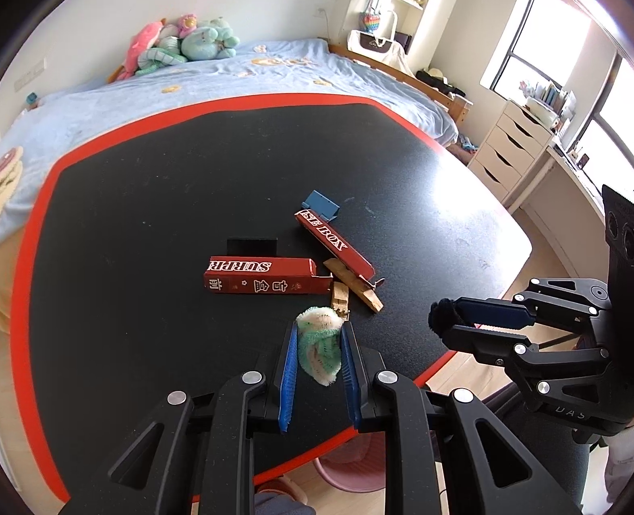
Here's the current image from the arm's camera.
farther of pixel [167, 193] and pixel [332, 83]:
Pixel [332, 83].
pixel of the bed:
[195, 90]
distance from the blue clip at [322, 205] to pixel [166, 267]:
15.1 cm.
fluffy white-and-green wad visible:
Yes.
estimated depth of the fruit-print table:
Not in the image.
